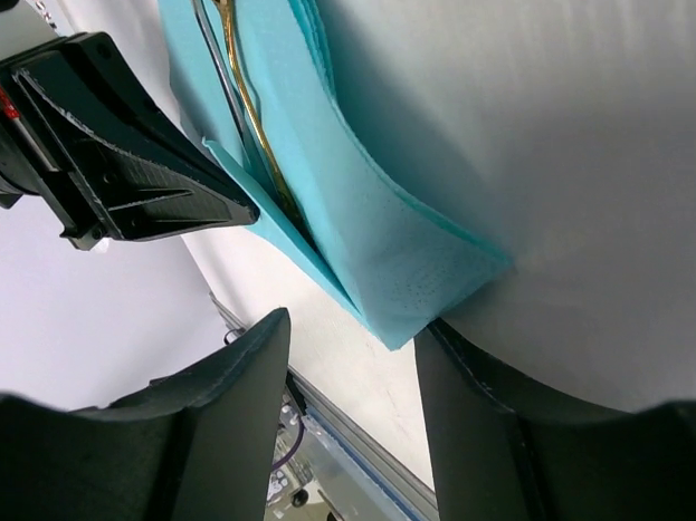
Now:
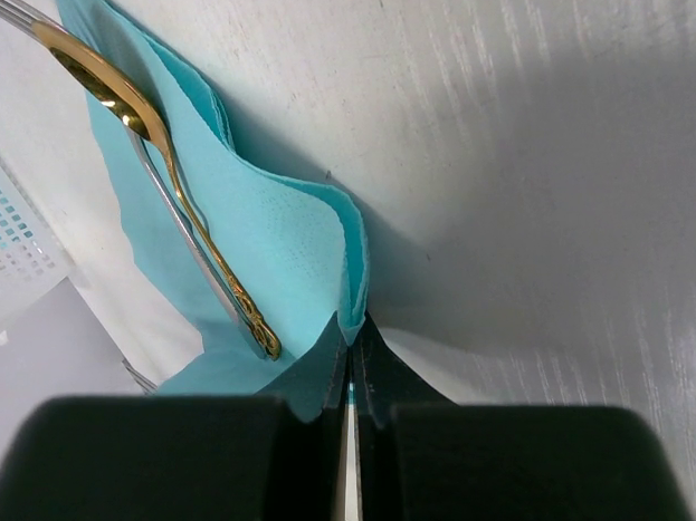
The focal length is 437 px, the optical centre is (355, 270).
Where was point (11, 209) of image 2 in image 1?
hidden
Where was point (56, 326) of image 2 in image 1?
[155, 253]
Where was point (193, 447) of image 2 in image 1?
on the gripper
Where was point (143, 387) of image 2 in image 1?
[226, 320]
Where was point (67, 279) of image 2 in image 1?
hidden
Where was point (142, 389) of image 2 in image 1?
[226, 323]
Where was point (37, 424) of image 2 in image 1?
on the gripper
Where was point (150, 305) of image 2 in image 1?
hidden
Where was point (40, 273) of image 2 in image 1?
hidden
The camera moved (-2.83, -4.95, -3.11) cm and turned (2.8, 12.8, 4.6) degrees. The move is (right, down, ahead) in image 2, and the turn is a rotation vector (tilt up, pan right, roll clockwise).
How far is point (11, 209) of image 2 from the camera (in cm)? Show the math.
In image 1: hidden, so can't triangulate
Depth ~ 47.7 cm
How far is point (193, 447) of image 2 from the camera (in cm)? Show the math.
In image 1: it moves with the camera, so can't triangulate
Depth ~ 3.2 cm
